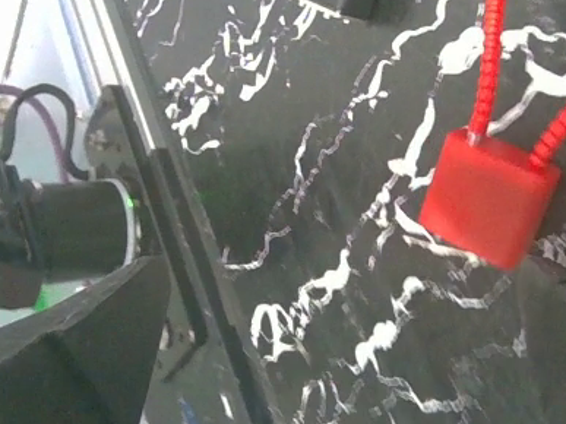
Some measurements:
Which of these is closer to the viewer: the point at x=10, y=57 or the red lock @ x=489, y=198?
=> the red lock @ x=489, y=198
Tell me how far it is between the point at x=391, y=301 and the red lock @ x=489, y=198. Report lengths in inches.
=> roughly 3.0 inches
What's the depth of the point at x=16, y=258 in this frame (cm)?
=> roughly 34.6 centimeters
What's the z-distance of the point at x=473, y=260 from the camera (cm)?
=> roughly 20.7 centimeters
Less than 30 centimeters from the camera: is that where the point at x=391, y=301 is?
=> yes
